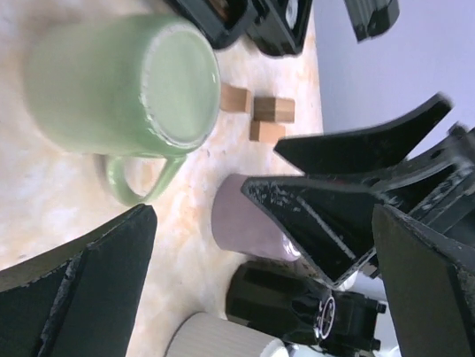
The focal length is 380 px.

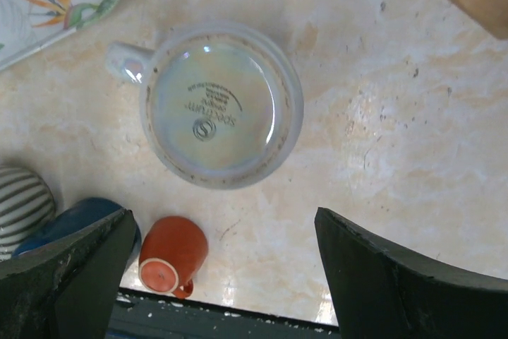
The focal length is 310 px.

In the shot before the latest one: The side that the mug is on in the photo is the left.
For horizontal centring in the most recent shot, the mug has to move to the right.
